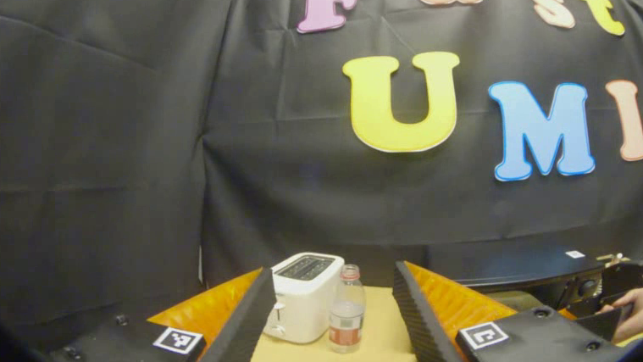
I need to know which is nearer the camera, the point at 534,111 or the point at 354,40. I'd say the point at 534,111.
camera to the point at 216,182 distance pls
No need to be exact. The point at 216,182 sits about 870 millimetres away.
So which is further, the point at 472,304 or the point at 253,97? The point at 253,97 is deeper.
How far off is the point at 292,159 from whoever took this picture? No need to be exact. Approximately 821 millimetres.
Based on this photo, what's the distance between the point at 292,159 and the point at 253,97? No need to be exact. approx 291 millimetres
